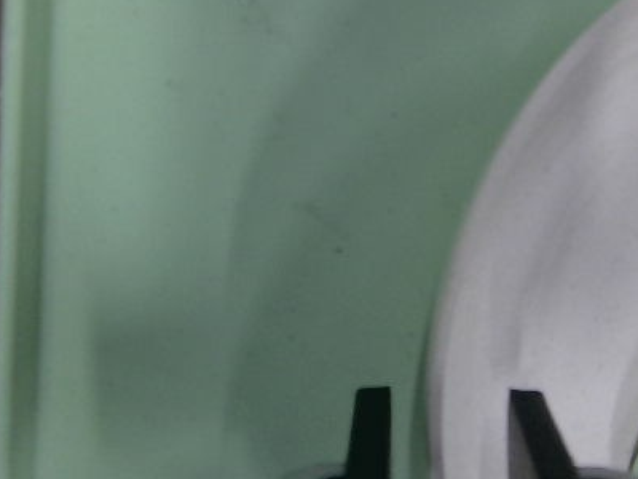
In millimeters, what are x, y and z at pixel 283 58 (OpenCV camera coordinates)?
(-8, -41, 168)

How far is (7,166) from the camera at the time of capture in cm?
15.4

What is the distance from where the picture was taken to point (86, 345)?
169 millimetres

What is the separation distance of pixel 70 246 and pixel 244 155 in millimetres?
42

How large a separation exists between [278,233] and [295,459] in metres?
0.057

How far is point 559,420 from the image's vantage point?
193 mm

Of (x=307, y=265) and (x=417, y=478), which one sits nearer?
(x=307, y=265)

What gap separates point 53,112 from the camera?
0.516 ft

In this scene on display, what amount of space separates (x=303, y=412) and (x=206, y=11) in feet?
0.320

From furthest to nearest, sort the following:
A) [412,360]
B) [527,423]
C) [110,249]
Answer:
[412,360] > [110,249] > [527,423]

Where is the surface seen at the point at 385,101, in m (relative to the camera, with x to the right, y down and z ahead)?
(0.016, -0.033, 0.177)

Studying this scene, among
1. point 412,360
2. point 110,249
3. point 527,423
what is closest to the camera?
point 527,423

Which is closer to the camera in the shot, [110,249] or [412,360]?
[110,249]

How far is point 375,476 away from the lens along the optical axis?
4.60 inches

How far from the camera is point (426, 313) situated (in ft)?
0.631

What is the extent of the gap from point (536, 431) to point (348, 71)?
0.297 ft

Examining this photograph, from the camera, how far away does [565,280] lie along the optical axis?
0.620 feet

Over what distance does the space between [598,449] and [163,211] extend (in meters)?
0.130

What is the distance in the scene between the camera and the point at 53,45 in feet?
0.506

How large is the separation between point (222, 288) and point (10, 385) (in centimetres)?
4.8

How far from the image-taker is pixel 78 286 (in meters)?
0.166

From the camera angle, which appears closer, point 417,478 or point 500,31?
point 500,31

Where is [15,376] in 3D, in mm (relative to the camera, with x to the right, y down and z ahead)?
(-63, 28, 165)
